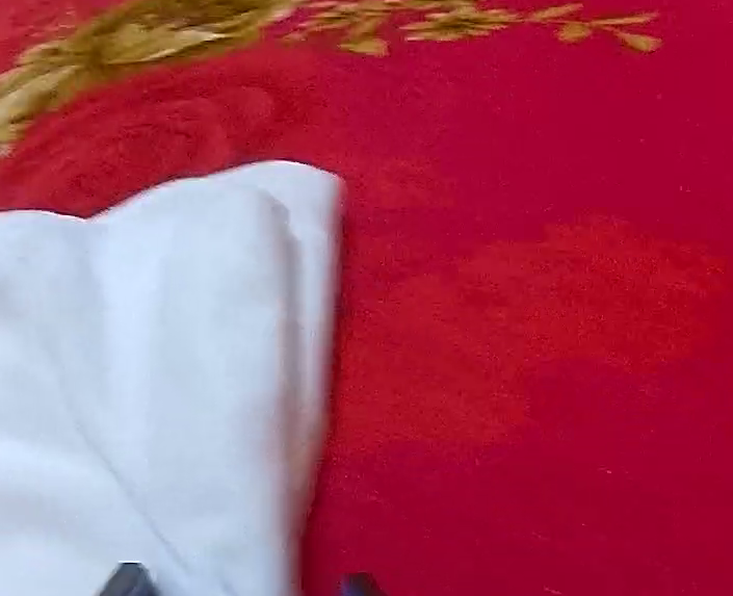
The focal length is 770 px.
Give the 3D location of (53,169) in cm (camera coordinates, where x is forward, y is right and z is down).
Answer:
(39.6, -16.7, -7.4)

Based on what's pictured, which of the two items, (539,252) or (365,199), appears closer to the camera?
(539,252)

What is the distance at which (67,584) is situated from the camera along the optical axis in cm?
14.4

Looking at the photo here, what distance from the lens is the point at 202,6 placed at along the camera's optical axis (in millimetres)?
501

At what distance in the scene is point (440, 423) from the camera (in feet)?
0.68

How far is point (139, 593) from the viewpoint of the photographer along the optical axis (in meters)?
0.12

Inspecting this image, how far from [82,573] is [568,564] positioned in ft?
0.36

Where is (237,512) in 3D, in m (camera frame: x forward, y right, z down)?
(0.162, -0.027, 0.046)

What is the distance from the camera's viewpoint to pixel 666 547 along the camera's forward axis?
0.544 ft

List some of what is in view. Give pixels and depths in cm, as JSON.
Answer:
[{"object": "garment", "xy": [49, 413], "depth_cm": 19.5}, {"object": "blanket", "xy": [621, 229], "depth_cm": 24.1}]

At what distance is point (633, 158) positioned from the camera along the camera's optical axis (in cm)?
26.4

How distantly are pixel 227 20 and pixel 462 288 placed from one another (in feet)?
1.00

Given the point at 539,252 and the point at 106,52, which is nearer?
the point at 539,252

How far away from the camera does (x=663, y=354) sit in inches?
8.03

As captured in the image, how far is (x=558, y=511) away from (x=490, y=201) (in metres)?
0.12

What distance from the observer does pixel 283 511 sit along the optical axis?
0.556 ft

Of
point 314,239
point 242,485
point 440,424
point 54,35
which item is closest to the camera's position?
point 242,485

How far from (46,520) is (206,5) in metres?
0.42
